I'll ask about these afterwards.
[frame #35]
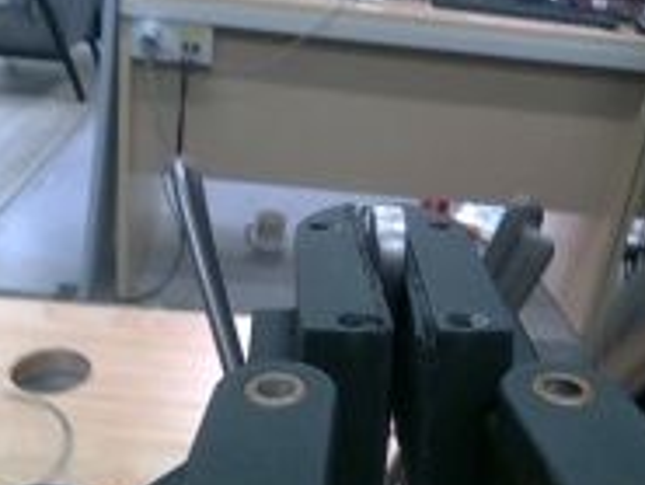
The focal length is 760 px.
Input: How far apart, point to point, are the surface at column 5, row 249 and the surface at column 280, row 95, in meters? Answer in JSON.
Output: {"answer_m": 0.91}
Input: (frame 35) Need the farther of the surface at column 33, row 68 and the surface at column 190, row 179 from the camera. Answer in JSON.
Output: {"answer": "surface at column 33, row 68"}
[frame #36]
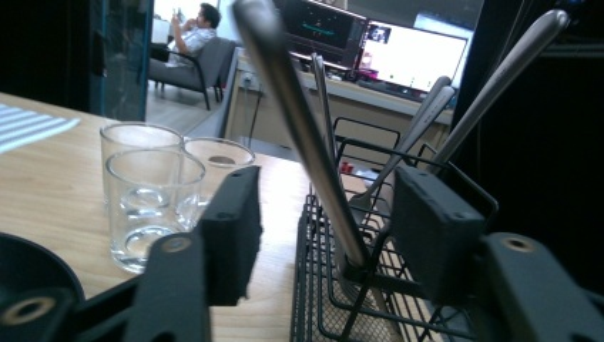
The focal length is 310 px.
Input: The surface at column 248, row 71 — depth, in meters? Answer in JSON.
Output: {"answer_m": 1.60}
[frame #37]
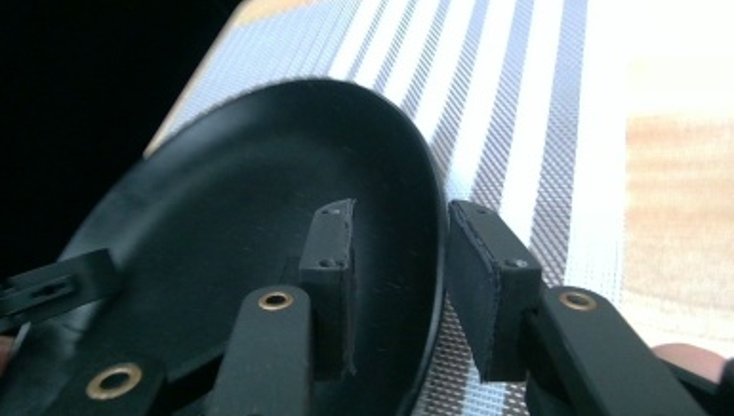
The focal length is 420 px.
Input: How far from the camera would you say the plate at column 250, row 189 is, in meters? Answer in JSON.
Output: {"answer_m": 0.21}
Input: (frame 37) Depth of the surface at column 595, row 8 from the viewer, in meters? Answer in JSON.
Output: {"answer_m": 0.18}
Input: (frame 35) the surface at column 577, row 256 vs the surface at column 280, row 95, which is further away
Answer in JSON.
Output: {"answer": "surface at column 577, row 256"}
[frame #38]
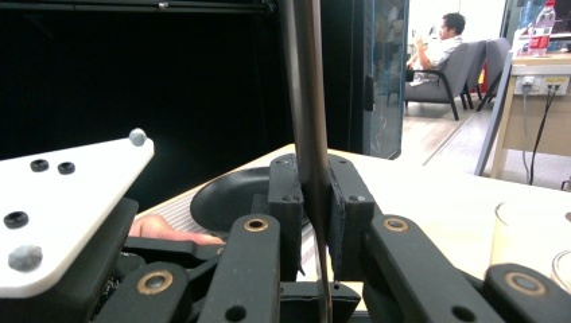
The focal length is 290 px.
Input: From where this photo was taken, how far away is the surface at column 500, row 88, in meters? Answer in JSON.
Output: {"answer_m": 1.39}
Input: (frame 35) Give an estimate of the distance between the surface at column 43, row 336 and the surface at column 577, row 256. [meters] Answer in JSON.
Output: {"answer_m": 1.70}
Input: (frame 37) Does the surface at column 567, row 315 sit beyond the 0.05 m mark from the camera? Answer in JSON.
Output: {"answer": true}
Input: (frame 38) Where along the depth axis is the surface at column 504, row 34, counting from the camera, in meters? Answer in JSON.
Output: {"answer_m": 3.76}
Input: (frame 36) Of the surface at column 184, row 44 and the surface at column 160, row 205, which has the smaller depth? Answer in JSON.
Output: {"answer": "surface at column 160, row 205"}
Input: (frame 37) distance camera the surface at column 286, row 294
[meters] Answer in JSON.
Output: {"answer_m": 0.07}
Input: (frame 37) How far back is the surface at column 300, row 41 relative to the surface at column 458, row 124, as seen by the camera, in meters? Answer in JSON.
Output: {"answer_m": 0.12}
